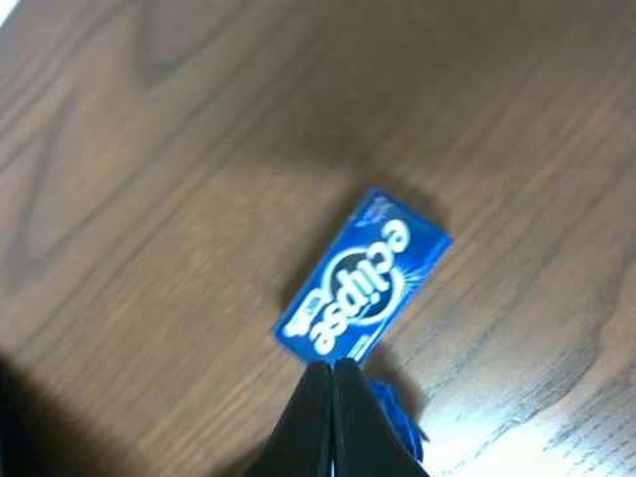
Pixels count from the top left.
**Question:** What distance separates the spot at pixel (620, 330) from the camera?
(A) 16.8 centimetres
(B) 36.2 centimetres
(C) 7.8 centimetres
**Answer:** (A) 16.8 centimetres

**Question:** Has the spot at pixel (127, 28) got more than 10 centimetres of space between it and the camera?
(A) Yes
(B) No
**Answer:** (A) Yes

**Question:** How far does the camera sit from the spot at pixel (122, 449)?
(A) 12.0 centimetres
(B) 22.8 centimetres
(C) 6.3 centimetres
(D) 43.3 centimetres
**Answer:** (B) 22.8 centimetres

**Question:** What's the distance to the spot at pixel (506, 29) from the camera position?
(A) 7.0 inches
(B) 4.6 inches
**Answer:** (A) 7.0 inches

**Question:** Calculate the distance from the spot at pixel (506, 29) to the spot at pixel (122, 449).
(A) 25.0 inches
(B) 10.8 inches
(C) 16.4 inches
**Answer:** (B) 10.8 inches

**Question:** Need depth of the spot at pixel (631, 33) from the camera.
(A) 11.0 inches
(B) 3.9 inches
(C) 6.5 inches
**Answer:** (C) 6.5 inches

